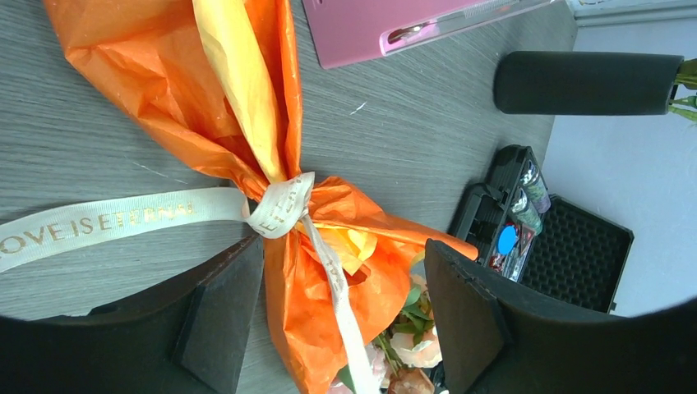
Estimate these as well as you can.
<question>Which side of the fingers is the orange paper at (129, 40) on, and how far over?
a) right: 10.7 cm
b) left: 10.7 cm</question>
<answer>b</answer>
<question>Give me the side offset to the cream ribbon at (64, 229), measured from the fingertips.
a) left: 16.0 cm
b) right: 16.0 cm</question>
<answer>a</answer>
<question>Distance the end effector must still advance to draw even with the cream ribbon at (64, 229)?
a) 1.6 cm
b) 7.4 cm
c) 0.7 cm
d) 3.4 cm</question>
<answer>d</answer>
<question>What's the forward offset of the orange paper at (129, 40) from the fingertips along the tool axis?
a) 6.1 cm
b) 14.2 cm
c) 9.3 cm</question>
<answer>c</answer>
